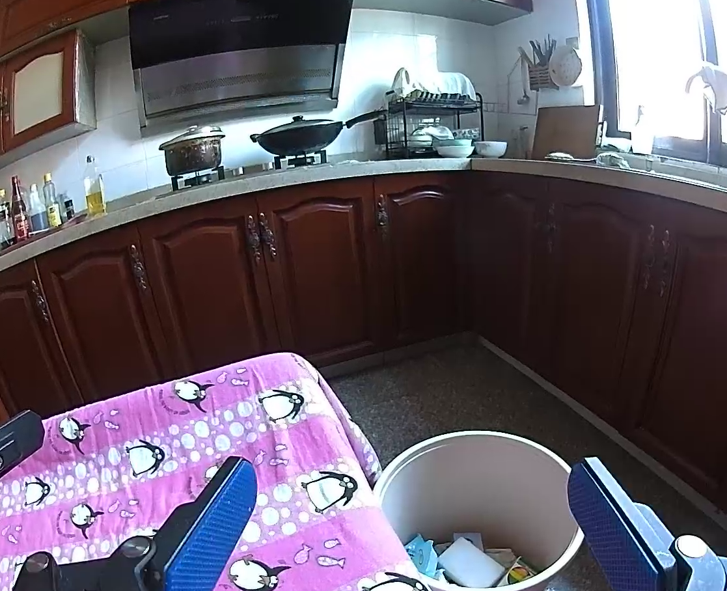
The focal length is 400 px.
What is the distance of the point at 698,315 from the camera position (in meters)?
0.687

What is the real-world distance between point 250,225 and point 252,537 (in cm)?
109.7

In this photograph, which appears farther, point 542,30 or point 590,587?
point 542,30

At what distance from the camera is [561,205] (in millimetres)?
1073

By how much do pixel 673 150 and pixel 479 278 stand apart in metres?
0.988

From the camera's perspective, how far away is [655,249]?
78.3cm

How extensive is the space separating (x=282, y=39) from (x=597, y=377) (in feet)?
5.724

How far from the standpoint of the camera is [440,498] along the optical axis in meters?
0.547

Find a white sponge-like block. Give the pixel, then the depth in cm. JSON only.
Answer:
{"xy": [472, 564], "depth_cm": 46.9}

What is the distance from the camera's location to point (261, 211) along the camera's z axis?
1.277 metres

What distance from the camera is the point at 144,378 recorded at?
1.277 metres

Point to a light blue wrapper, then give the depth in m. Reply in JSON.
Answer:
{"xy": [421, 551], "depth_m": 0.474}

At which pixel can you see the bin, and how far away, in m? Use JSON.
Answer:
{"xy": [475, 457], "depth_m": 0.536}

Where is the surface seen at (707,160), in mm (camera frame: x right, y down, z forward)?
(1207, -557, 997)

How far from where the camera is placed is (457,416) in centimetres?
127.0

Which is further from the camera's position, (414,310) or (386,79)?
(386,79)

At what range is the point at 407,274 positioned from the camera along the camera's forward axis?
5.035ft

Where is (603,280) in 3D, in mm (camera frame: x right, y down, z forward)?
(659, -59, 976)

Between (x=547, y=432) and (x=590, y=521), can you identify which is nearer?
(x=590, y=521)

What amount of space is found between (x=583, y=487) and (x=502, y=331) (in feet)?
4.884
